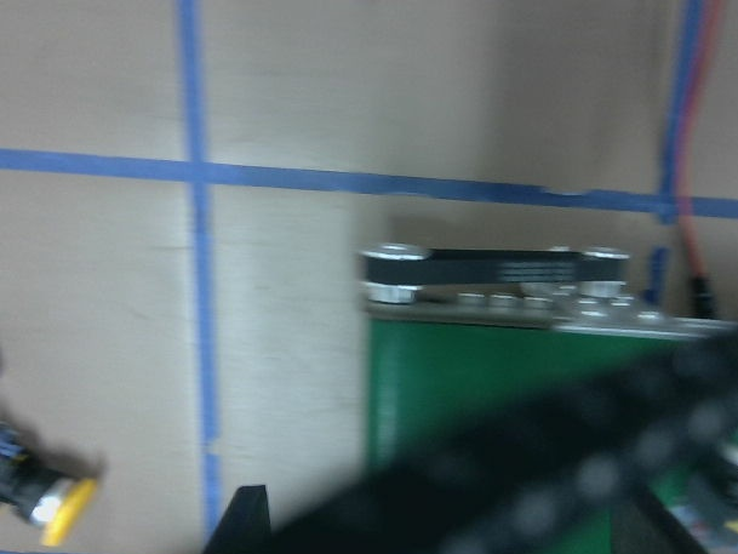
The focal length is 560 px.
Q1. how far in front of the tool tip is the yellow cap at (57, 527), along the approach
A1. About 13.9 cm

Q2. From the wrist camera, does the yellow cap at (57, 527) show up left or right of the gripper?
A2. Left

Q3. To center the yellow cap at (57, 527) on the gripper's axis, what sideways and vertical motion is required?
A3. 19.9 cm to the left and 8.9 cm down

